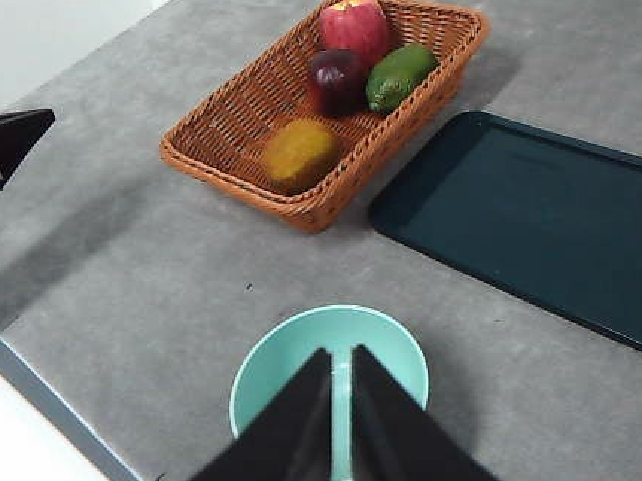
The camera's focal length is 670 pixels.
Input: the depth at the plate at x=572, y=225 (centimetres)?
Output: ~50 centimeters
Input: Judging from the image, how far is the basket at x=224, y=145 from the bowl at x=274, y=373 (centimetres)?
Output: ~28 centimeters
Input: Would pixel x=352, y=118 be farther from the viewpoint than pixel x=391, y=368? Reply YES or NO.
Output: YES
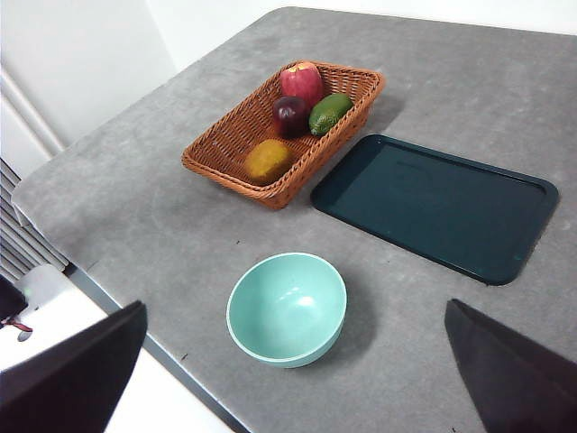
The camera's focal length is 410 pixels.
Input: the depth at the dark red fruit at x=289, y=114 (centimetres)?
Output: ~60 centimeters
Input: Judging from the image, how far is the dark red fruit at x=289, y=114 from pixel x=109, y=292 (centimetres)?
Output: ~35 centimeters
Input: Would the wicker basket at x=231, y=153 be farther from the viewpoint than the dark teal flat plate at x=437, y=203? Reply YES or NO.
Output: YES
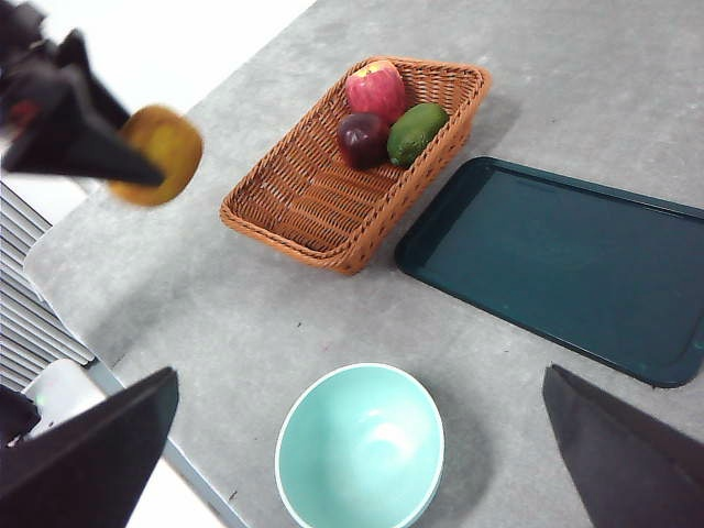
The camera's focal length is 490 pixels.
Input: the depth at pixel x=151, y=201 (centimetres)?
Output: ~32 centimeters
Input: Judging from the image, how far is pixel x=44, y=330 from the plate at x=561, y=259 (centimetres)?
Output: ~154 centimeters
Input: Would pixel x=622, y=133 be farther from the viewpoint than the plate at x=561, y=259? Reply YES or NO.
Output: YES
